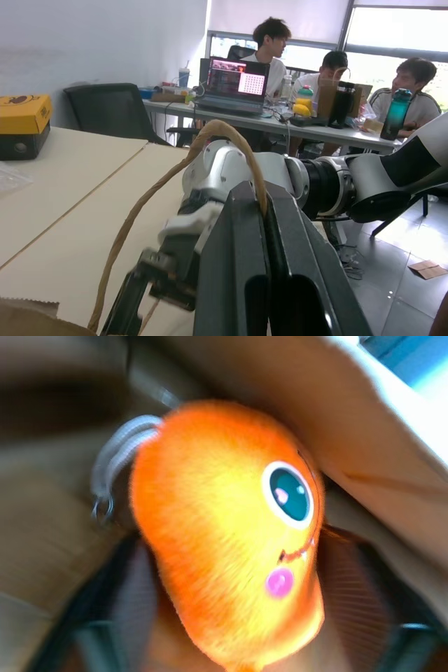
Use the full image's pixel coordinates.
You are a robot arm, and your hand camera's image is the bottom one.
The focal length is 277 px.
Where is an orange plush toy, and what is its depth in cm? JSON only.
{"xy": [231, 539], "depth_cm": 7.3}
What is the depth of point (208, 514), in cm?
7.5
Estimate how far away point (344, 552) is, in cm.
8.2
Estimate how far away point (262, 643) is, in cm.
8.2
